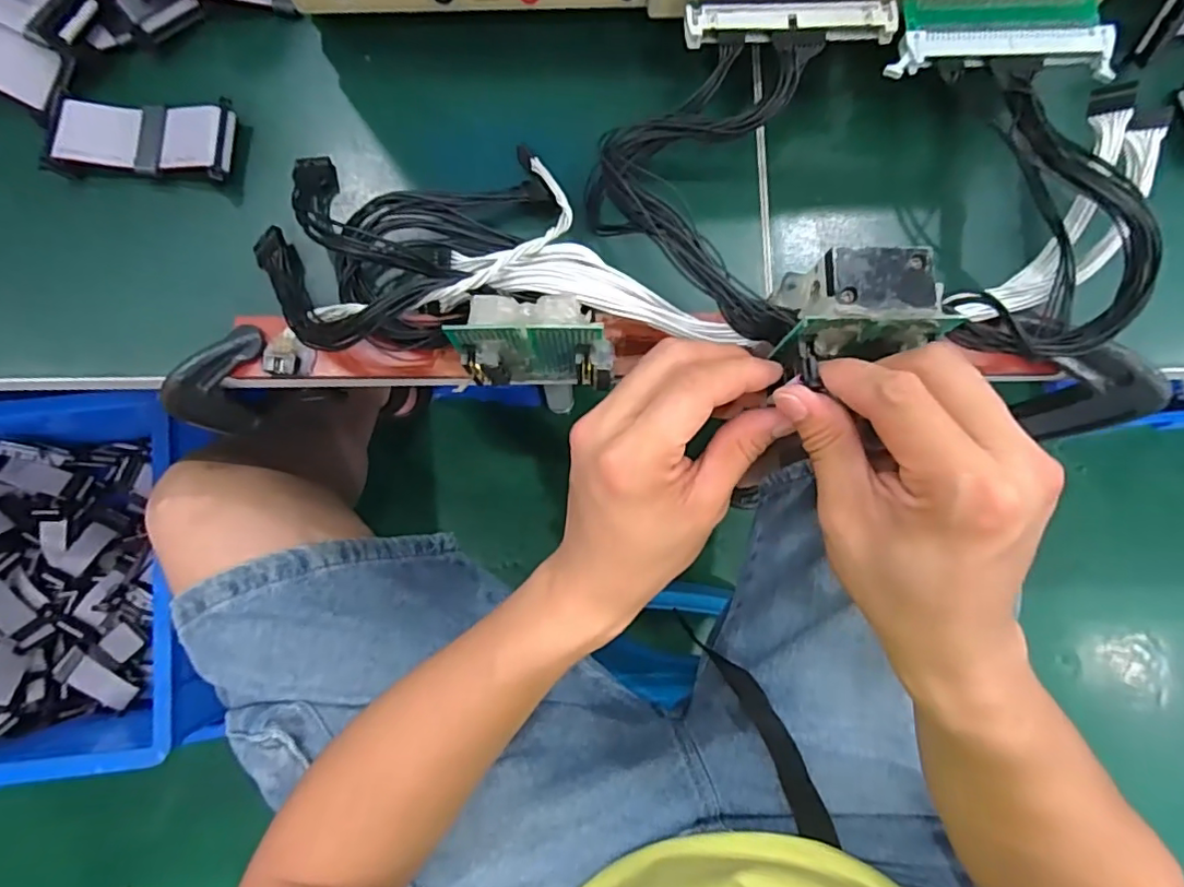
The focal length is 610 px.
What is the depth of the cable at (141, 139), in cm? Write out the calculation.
Edge pixels: (50, 130), (235, 144)
Actual size ~ 9.5 cm
Size in the image = sqrt((235 - 50)**2 + (144 - 130)**2) = 186 px
Depth = focal length * actual size / size in the image = 610 * 9.5 / 186 = 31.2 cm
